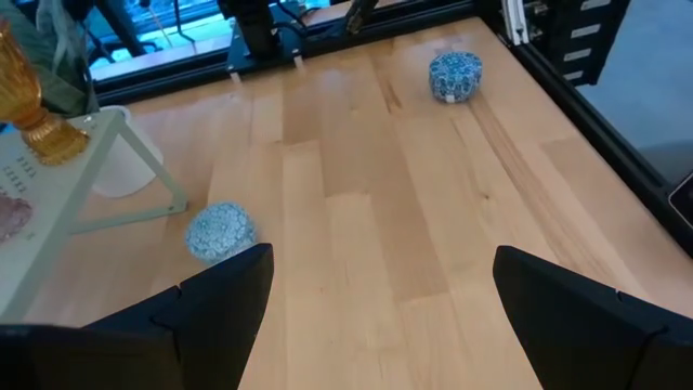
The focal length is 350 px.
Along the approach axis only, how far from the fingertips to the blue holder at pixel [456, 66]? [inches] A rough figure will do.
approx. 14 in
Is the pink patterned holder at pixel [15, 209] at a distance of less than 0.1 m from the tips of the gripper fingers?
nope
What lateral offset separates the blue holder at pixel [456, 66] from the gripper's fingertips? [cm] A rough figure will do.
12 cm to the right
